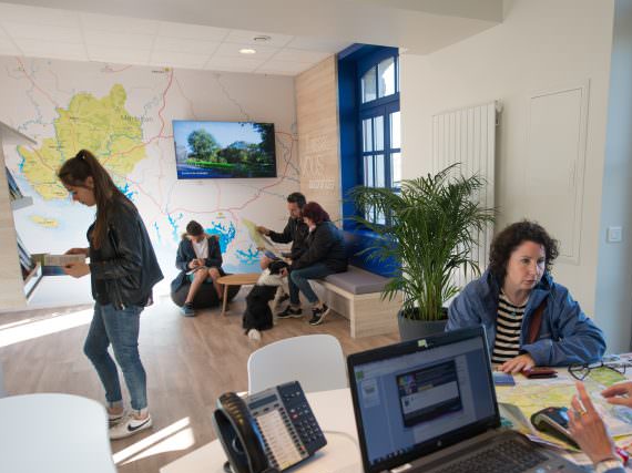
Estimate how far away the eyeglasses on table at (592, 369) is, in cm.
196.2
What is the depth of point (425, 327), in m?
3.883
